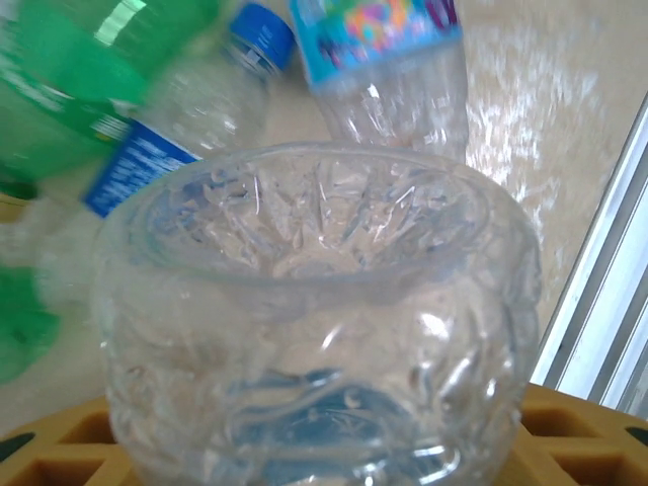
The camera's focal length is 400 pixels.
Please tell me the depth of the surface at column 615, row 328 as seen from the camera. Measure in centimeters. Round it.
The camera is 23 cm from the surface at column 615, row 328.
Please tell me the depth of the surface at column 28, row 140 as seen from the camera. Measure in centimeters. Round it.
The camera is 16 cm from the surface at column 28, row 140.
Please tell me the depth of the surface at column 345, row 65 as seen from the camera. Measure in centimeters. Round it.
The camera is 16 cm from the surface at column 345, row 65.
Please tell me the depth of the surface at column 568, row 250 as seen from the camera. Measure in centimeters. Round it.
The camera is 22 cm from the surface at column 568, row 250.
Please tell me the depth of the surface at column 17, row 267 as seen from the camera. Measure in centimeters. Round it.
The camera is 19 cm from the surface at column 17, row 267.
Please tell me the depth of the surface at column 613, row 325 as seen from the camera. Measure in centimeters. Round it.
The camera is 23 cm from the surface at column 613, row 325.
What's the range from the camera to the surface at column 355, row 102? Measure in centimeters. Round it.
Around 18 cm.
